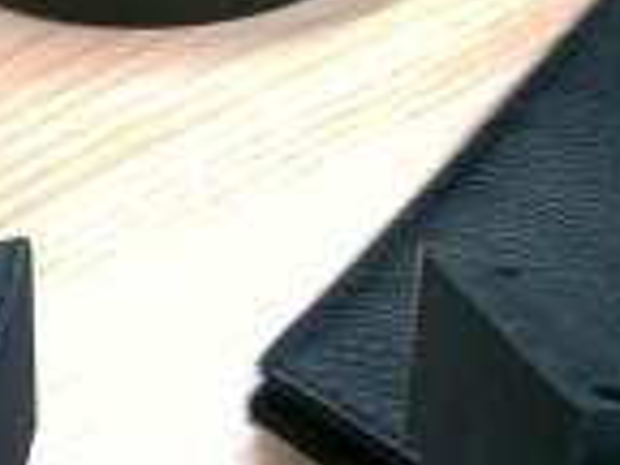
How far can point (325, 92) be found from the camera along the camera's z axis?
0.220 m

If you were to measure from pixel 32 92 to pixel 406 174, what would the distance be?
0.086 m

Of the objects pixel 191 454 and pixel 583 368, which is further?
pixel 191 454

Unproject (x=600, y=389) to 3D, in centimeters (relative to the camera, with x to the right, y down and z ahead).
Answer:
(2.2, 1.2, 7.8)

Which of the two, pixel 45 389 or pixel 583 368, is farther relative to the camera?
pixel 45 389

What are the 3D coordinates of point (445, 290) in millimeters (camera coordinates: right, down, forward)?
(13, 6, 97)

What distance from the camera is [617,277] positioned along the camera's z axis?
17.3cm

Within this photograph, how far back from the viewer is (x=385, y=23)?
24.0 centimetres

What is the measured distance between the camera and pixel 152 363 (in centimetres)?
16.3

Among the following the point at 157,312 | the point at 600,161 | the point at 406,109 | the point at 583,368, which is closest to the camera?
the point at 583,368

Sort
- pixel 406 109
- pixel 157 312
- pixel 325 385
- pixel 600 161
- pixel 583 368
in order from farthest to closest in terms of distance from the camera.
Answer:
pixel 406 109, pixel 600 161, pixel 157 312, pixel 325 385, pixel 583 368

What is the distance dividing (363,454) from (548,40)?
12.9 centimetres

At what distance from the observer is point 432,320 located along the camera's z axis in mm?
101

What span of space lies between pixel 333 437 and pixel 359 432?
10 millimetres

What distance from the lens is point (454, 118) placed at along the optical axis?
21.8 cm

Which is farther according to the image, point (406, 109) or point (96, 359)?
point (406, 109)

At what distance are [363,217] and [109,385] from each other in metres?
0.064

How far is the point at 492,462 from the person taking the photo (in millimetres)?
88

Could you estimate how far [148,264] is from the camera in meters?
0.178

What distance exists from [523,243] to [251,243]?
50 mm

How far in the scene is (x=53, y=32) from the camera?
225 mm

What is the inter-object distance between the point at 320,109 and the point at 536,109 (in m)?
0.045

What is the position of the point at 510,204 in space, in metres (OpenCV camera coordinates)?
(0.036, -0.005, 0.182)
